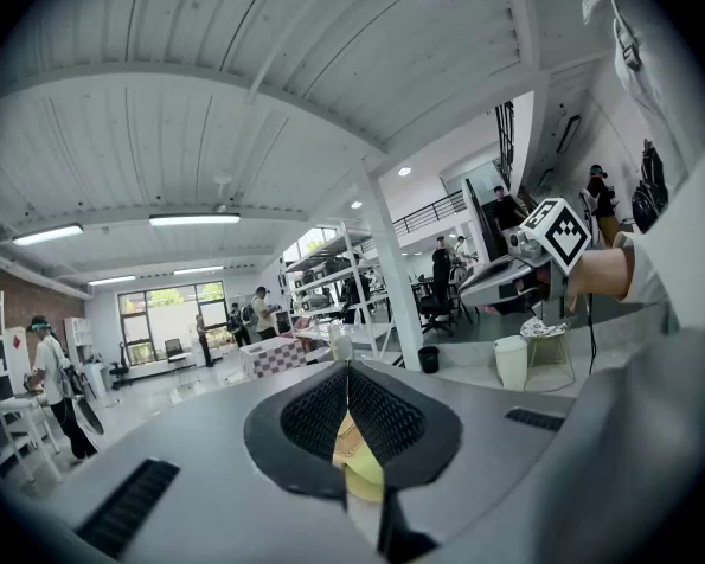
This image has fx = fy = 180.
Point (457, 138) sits 4.95 metres from the camera.
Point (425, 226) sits 7.38 metres from the camera.
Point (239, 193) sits 2.12 metres from the camera.
